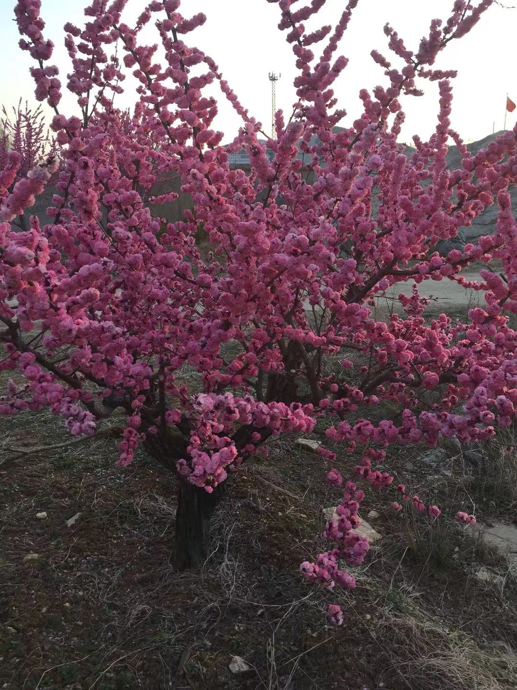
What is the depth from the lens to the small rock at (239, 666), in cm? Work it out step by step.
Edges: (228, 666), (250, 666)
Actual size across the line of sight ≈ 8.9 cm
Apparent size = 250 - 228 = 22 px
Focal length ≈ 490 px
Depth = focal length · actual size / apparent size = 490 · 8.9 / 22 = 198.2 cm
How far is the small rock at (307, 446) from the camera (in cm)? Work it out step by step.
Edges: (295, 441), (319, 447)
Actual size across the line of sight ≈ 19.8 cm
Apparent size = √((319 - 295)² + (447 - 441)²) = 25 px
Depth = focal length · actual size / apparent size = 490 · 19.8 / 25 = 388.1 cm
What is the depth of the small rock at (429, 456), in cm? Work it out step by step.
Edges: (417, 458), (445, 458)
Actual size across the line of sight ≈ 21.3 cm
Apparent size = 445 - 417 = 28 px
Depth = focal length · actual size / apparent size = 490 · 21.3 / 28 = 372.8 cm
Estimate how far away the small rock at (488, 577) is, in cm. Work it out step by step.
Edges: (475, 571), (504, 585)
Actual size across the line of sight ≈ 16.6 cm
Apparent size = √((504 - 475)² + (585 - 571)²) = 32 px
Depth = focal length · actual size / apparent size = 490 · 16.6 / 32 = 254.2 cm
